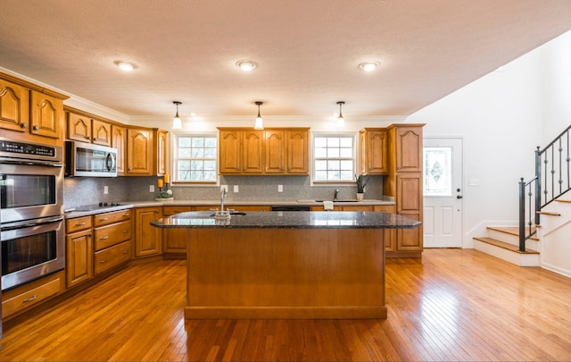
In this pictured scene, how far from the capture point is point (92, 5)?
6.11ft

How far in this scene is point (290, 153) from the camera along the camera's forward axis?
193 inches

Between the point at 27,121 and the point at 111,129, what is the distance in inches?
66.4

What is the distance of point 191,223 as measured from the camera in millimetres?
2354

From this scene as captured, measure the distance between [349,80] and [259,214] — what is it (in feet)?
6.27

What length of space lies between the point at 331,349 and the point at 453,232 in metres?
4.33

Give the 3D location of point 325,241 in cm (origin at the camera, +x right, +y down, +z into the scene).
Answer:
(38, 58, 264)

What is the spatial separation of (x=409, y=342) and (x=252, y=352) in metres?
1.24

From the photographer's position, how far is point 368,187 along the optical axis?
17.3 feet

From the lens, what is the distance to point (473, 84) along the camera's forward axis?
5.33 meters

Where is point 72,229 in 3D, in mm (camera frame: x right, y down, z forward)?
(-2372, 537, 3080)

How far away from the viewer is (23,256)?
2512 millimetres

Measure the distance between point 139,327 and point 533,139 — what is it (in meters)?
7.06

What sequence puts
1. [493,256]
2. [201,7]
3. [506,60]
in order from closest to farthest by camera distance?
[201,7] < [506,60] < [493,256]

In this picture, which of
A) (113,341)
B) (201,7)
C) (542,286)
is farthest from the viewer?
(542,286)

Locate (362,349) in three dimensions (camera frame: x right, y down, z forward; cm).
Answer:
(59, 128, 211)

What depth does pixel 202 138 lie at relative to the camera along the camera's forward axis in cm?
539

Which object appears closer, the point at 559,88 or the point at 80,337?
the point at 80,337

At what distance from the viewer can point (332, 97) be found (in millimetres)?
3996

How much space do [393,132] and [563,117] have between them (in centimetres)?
319

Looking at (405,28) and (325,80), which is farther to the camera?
(325,80)

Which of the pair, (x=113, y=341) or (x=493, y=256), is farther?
(x=493, y=256)

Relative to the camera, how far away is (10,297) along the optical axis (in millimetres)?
2383
